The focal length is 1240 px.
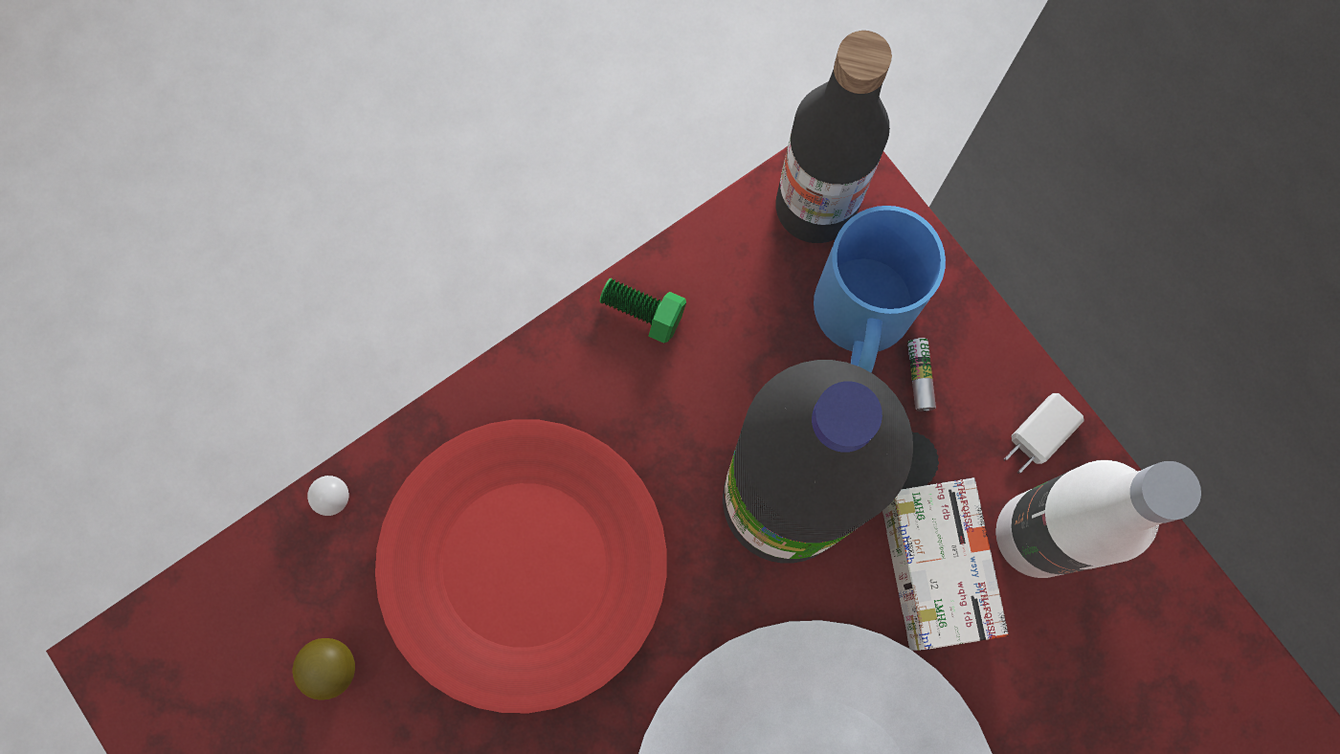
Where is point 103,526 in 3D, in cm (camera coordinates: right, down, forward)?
(-70.3, 18.6, 153.7)

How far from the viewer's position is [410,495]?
842 mm

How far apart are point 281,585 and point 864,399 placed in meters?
0.475

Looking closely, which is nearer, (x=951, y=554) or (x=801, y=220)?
(x=951, y=554)

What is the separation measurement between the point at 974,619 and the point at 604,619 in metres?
0.243

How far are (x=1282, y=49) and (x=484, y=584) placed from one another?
0.668m

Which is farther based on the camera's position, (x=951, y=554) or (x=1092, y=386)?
(x=1092, y=386)

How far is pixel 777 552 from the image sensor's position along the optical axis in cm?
78.3

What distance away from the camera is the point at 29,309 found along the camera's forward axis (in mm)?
1599

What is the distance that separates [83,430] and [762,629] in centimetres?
109.9

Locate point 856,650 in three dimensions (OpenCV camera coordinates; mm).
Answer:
(124, 181, 821)

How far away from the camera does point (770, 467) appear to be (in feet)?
2.007

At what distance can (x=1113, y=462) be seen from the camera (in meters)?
0.720

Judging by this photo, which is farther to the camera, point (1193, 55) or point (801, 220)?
point (1193, 55)

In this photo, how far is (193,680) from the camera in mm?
833

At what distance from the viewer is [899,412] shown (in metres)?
0.625

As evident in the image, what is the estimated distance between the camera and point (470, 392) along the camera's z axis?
0.877 metres
